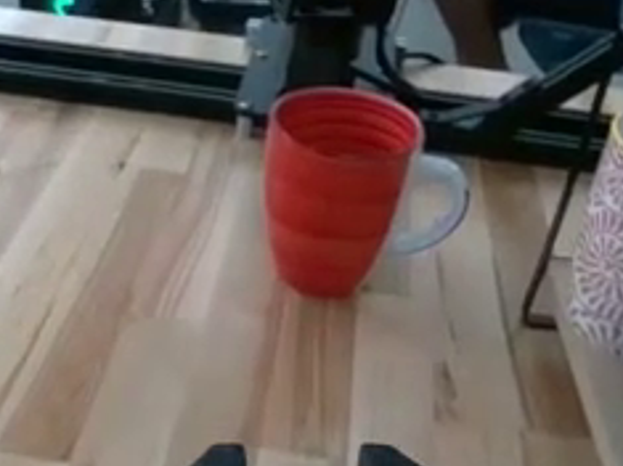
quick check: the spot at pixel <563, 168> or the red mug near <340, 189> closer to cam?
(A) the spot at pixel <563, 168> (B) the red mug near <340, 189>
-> B
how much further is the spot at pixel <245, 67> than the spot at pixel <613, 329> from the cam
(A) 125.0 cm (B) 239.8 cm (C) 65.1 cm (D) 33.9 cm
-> D
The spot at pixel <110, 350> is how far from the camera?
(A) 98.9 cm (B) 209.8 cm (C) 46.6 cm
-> C
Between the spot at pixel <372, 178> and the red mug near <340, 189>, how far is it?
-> 1.8 cm
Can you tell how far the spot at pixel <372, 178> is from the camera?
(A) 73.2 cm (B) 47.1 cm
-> B
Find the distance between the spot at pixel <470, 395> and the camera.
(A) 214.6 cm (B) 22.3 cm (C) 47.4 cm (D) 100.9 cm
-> C
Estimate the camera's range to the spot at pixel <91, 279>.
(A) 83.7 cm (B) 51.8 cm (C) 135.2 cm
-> B
